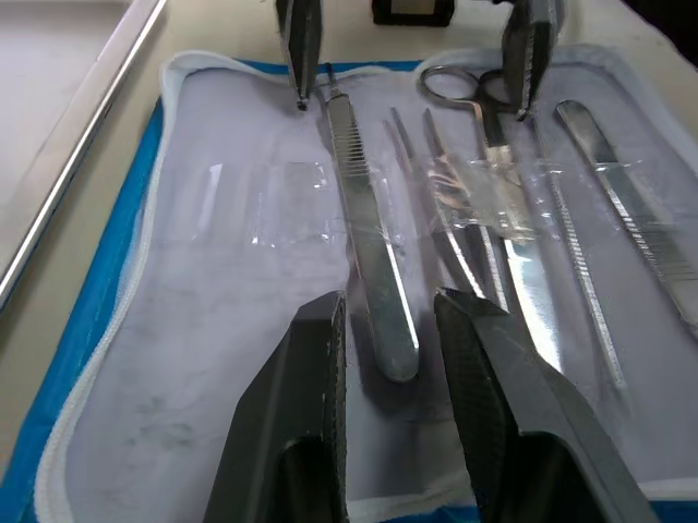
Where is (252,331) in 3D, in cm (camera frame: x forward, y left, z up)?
(10.0, 2.2, -1.6)

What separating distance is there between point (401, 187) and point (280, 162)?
4.1cm

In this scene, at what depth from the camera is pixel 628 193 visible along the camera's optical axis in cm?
12.8

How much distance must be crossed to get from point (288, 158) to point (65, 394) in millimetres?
91

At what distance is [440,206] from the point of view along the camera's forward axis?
128 mm

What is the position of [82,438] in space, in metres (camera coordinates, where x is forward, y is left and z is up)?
(0.082, 0.051, -0.034)

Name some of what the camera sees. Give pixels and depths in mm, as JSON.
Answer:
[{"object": "scalpel handle", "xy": [369, 243], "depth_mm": 119}]

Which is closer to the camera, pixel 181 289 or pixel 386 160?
pixel 181 289

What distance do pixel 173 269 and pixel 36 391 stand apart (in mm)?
40

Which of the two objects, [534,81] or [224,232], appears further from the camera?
[534,81]

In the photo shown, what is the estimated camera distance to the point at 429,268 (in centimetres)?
11.4

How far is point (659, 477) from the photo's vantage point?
8.1 centimetres

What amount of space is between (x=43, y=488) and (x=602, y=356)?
0.377ft

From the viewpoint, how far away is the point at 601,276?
4.34 inches

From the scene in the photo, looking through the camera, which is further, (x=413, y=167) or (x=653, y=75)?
(x=653, y=75)

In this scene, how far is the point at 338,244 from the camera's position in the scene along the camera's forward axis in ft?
0.390

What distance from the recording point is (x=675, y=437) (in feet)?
0.281

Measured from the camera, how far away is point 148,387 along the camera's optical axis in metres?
0.090
